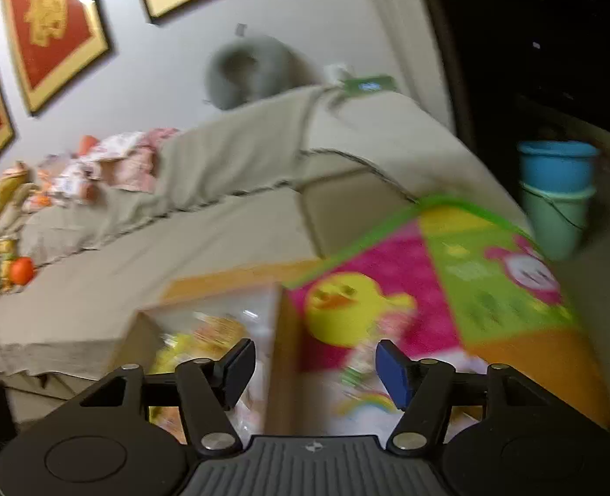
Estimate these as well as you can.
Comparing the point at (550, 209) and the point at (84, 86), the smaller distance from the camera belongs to the point at (550, 209).
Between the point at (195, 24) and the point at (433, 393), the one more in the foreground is the point at (433, 393).
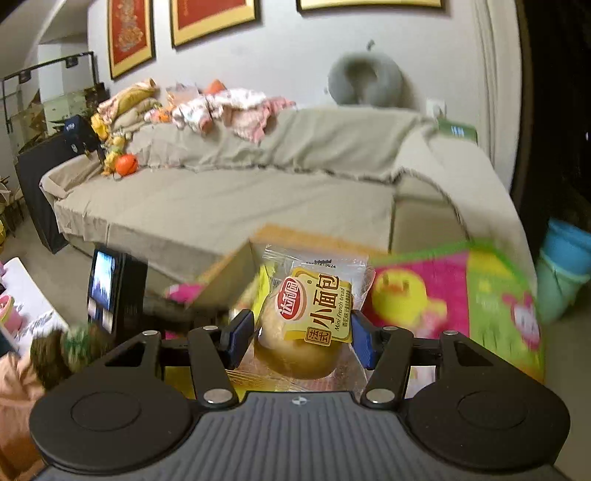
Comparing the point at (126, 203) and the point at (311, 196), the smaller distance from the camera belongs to the point at (311, 196).
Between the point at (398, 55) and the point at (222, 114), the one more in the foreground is the point at (398, 55).
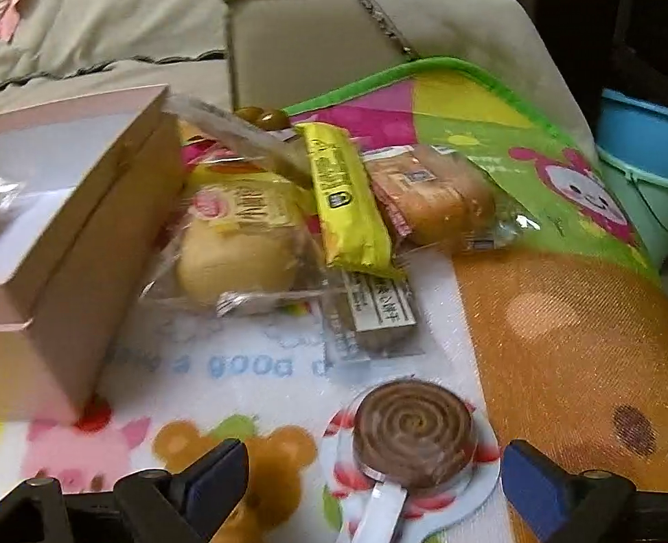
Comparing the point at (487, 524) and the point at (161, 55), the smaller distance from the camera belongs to the point at (487, 524).
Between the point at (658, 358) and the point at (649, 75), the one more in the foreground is the point at (658, 358).
